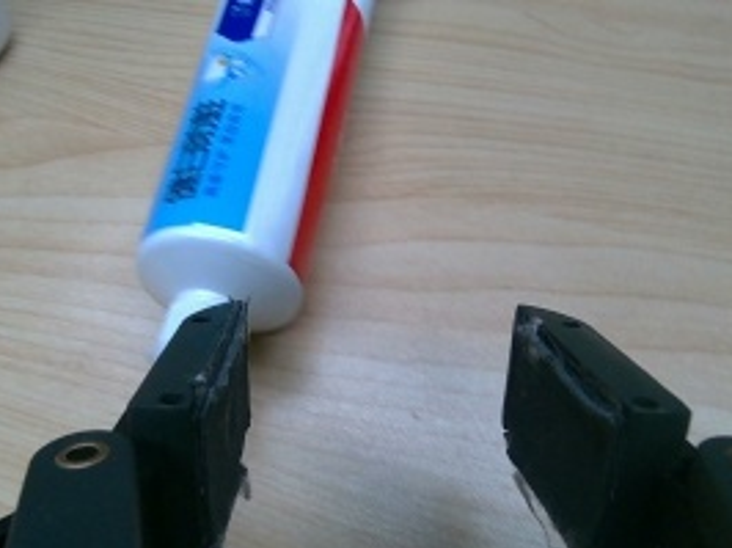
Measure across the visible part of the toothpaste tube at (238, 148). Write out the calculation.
True size ~ 3.7 cm
Edges: (177, 134), (330, 170)
Size in the image = sqrt((330 - 177)**2 + (170 - 134)**2) = 157 px
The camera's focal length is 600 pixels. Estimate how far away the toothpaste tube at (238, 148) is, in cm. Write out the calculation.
Distance from the camera = focal length * true size / size in the image = 600 * 3.7 / 157 = 14.1 cm
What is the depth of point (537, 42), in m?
0.206
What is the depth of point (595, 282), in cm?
15.6
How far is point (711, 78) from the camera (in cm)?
19.4
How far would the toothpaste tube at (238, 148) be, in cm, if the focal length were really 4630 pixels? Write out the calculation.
Distance from the camera = focal length * true size / size in the image = 4630 * 3.7 / 157 = 109.1 cm
